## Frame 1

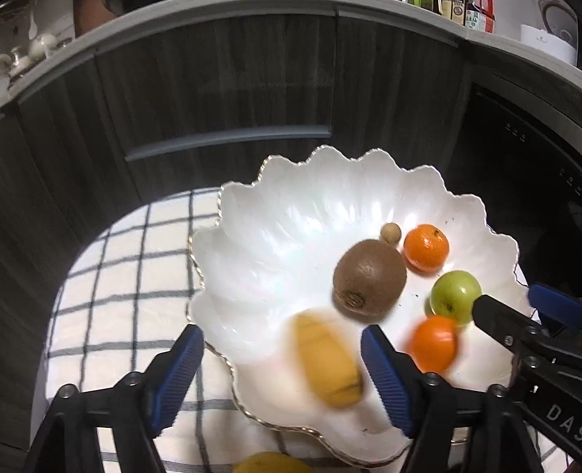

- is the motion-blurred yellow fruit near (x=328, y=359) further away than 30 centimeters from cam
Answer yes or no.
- no
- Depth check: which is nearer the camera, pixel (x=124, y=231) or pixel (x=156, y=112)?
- pixel (x=124, y=231)
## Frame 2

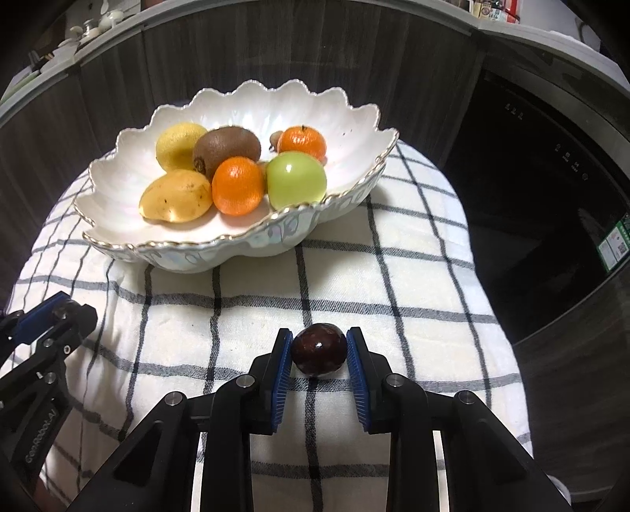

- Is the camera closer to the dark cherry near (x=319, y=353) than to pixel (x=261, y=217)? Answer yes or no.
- yes
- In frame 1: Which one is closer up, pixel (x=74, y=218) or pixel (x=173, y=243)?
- pixel (x=173, y=243)
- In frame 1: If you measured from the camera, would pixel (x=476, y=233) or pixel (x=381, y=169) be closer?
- pixel (x=476, y=233)
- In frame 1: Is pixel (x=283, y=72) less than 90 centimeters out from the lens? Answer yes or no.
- yes
